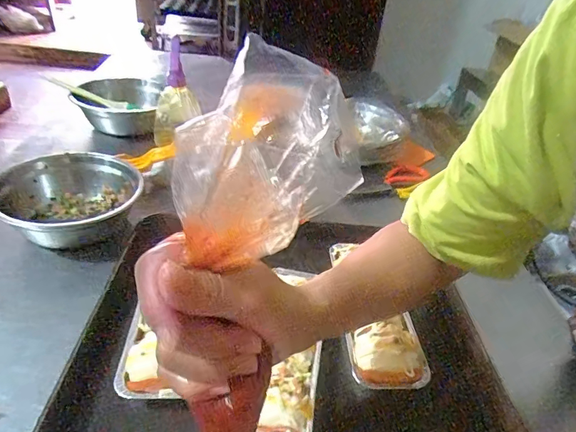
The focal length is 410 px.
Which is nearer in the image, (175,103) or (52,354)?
(52,354)

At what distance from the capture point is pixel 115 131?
0.764 m

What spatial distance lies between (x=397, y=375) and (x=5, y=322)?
39.4cm

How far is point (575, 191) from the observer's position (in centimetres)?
25.3

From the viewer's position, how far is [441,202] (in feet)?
1.098

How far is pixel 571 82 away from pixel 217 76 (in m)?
0.862

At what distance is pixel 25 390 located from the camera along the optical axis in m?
0.375

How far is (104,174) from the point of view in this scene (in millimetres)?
598

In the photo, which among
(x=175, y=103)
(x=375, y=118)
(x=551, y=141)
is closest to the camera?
(x=551, y=141)

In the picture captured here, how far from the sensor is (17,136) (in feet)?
8.026

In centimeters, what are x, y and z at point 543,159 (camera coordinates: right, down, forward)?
(16.4, -3.6, 25.6)

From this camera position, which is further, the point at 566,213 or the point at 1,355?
the point at 1,355

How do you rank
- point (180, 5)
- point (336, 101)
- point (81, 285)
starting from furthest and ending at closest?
point (180, 5) > point (81, 285) > point (336, 101)

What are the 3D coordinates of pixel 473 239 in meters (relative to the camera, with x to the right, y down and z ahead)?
(0.154, 0.019, 0.335)

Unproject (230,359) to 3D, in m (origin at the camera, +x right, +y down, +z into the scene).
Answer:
(-0.029, 0.073, 0.211)

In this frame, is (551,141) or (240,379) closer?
(240,379)

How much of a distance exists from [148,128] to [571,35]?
2.231ft

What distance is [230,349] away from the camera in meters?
0.208

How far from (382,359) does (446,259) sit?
4.51 inches

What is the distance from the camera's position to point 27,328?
431 mm

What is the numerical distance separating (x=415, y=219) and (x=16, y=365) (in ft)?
1.283

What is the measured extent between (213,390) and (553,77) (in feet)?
0.841

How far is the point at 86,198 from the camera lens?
1.945 feet
